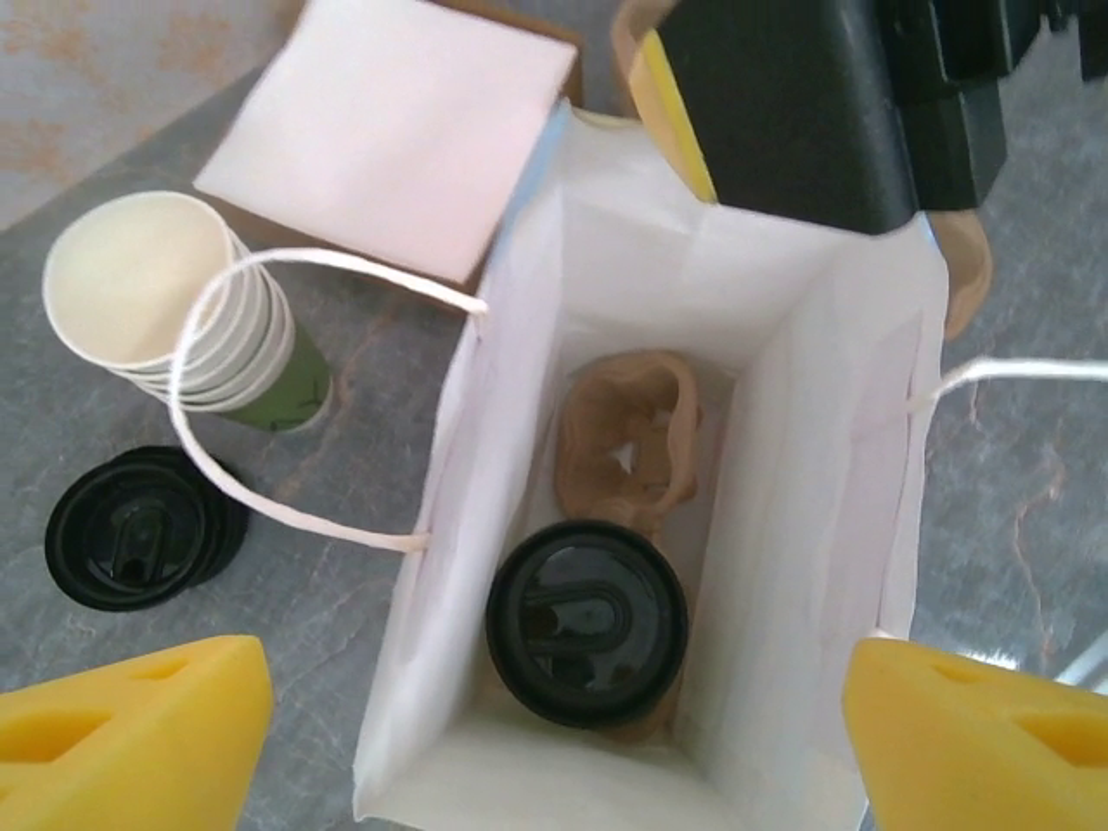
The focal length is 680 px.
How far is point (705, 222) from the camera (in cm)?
24.4
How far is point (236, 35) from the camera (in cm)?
52.8
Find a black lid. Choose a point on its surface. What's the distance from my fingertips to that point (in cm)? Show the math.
Where the fingertips would meet: at (554, 669), depth ≈ 9.4 cm
Black lid: at (586, 618), depth ≈ 29.3 cm
Ahead = object depth − fingertip depth = 29.3 − 9.4 = 19.9 cm
Right of the fingertips ≈ 1.6 cm
Down from the fingertips ≈ 5.2 cm
Distance = √(ahead² + right² + down²) = √(19.9² + 1.6² + 5.2²) = 20.6 cm
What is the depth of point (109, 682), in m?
0.075
